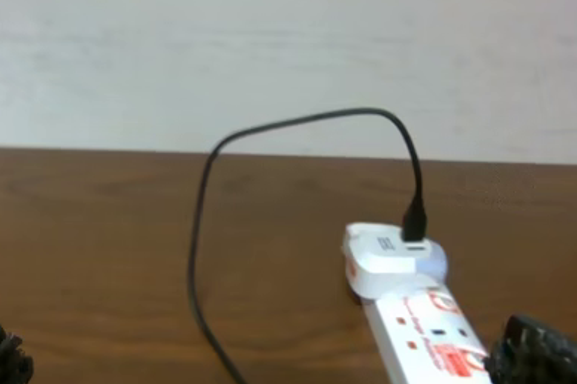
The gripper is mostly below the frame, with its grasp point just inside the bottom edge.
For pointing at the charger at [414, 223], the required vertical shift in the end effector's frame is down.
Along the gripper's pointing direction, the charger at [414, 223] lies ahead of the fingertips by 238mm.
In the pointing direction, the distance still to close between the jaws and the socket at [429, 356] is 158mm.
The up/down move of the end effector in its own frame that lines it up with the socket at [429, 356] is 147mm down.
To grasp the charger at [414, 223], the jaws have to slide right.
